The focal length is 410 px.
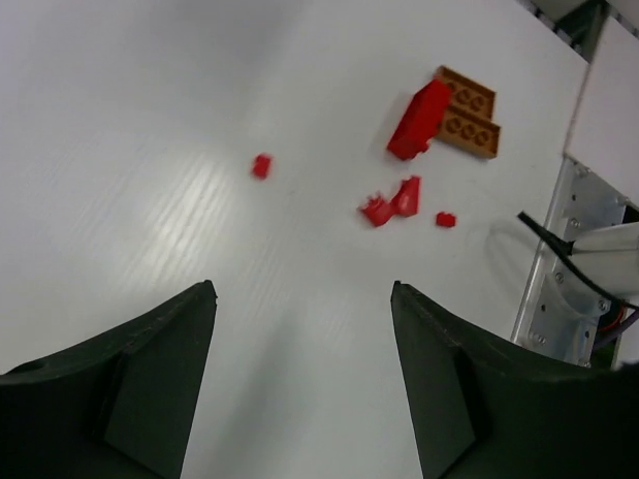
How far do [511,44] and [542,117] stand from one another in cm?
8.1

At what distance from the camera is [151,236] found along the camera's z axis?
268 mm

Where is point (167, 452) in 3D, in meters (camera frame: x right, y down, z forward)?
(-0.040, 0.056, 0.105)

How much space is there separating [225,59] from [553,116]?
1.109 feet

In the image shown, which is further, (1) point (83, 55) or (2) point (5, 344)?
(1) point (83, 55)

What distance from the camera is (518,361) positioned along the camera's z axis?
76mm

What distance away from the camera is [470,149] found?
0.365m

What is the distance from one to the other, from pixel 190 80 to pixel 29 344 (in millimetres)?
201

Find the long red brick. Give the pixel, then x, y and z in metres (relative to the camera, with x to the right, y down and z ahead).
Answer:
(419, 121), at (0.080, -0.094, 0.322)

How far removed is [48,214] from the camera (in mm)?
249

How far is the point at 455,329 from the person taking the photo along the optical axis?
0.097m

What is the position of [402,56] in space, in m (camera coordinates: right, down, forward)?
(0.074, -0.164, 0.361)

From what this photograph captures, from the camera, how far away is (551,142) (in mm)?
415

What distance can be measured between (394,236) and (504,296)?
0.405 ft

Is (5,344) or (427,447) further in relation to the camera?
(5,344)

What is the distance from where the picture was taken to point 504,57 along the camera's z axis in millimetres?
407

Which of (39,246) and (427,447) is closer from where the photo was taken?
(427,447)

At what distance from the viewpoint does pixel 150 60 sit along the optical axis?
0.283 meters
